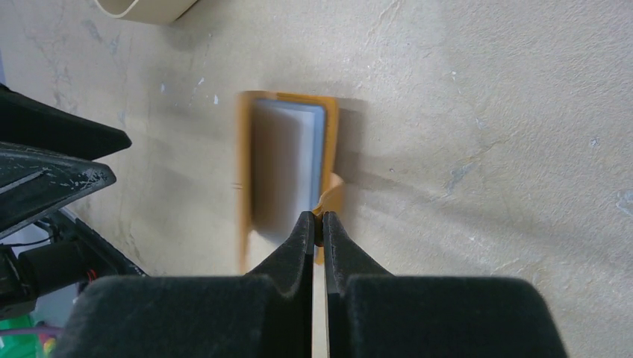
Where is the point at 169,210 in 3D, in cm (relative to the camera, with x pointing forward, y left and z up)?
(32.8, 15.6, -2.7)

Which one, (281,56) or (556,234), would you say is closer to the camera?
(556,234)

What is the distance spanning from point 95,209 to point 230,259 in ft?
0.856

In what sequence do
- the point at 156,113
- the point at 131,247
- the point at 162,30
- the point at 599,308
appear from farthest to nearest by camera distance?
the point at 131,247 > the point at 156,113 > the point at 162,30 > the point at 599,308

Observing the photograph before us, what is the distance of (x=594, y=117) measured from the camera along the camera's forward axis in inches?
5.32

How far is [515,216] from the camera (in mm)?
159

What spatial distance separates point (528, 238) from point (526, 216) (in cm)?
1.1

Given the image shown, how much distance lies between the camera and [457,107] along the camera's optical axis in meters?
0.163

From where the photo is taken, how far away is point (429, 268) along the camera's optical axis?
19.0 centimetres

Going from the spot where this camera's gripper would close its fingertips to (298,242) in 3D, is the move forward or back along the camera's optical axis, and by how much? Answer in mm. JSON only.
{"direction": "back", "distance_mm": 47}

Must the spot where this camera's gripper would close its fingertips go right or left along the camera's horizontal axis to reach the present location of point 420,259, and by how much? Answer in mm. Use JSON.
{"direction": "right", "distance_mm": 60}

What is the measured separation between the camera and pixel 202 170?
0.285 meters

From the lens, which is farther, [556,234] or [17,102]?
[17,102]

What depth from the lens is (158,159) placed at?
318mm

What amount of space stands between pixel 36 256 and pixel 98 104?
21.4 cm

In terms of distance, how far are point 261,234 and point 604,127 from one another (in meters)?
0.217

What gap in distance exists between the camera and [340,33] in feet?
0.618

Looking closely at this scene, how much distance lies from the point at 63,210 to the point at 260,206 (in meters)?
0.412

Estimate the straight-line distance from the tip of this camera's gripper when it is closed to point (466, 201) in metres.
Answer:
0.081

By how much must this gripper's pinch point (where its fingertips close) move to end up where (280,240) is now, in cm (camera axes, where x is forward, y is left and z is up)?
(10.0, 3.1, -2.8)

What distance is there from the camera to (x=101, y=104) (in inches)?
14.05

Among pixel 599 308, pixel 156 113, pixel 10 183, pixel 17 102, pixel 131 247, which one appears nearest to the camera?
pixel 599 308

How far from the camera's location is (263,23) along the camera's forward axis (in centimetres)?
21.5

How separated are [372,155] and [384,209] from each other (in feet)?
0.110

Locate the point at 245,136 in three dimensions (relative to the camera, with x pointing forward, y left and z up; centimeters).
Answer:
(23.7, 5.7, 3.5)

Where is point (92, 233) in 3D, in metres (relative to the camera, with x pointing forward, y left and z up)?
(0.441, 0.316, -0.068)

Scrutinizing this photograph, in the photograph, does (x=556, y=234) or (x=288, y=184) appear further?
(x=288, y=184)
